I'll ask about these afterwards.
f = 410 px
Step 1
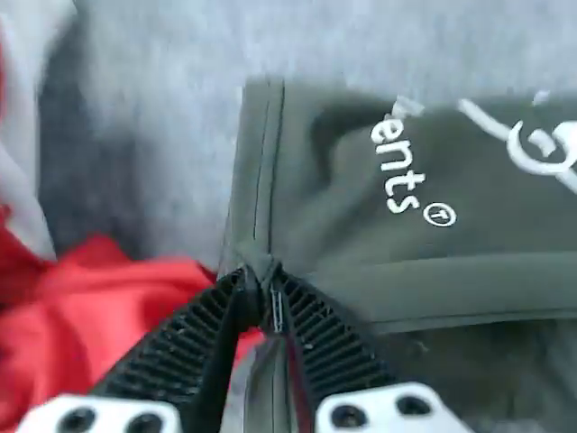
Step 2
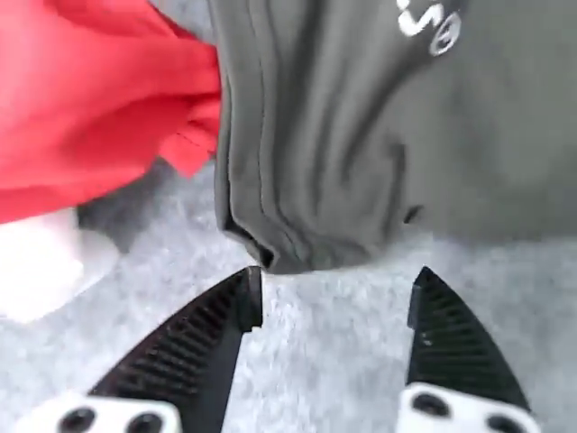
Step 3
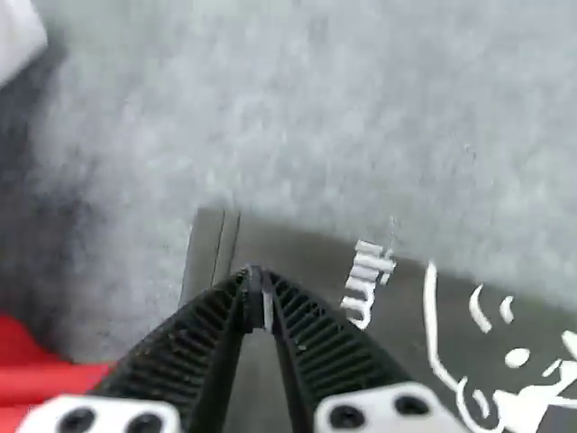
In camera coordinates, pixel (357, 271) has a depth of 18.3 centimetres.
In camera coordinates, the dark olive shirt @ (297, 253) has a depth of 18.1 centimetres.
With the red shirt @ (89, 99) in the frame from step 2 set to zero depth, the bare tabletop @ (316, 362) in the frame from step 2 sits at 7.6 centimetres.
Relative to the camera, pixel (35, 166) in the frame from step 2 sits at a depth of 9.3 centimetres.
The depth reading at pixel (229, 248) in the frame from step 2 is 16.5 centimetres.
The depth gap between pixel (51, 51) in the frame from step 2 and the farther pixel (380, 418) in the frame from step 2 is 8.6 centimetres.
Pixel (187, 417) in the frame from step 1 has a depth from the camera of 7.4 centimetres.
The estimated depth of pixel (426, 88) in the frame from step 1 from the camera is 19.9 centimetres.
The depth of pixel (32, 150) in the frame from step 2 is 9.0 centimetres.
